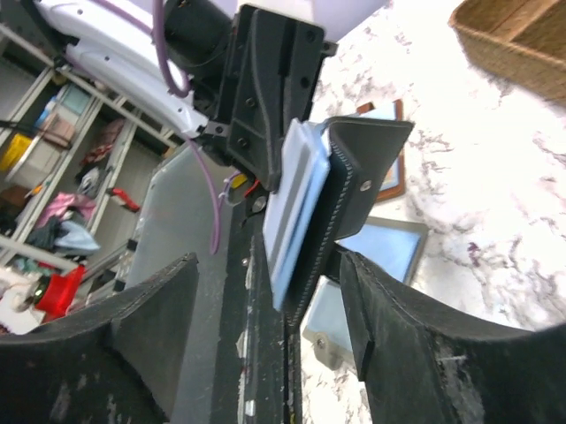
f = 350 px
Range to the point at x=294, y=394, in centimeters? Maybe 37.7 centimeters.
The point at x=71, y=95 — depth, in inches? 95.7 inches or so.
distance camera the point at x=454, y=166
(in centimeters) 37.2 centimeters or so.
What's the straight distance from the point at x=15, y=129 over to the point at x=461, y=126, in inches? My estimate is 95.3 inches.
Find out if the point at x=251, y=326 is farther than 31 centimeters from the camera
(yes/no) yes
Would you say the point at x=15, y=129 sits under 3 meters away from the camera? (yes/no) yes
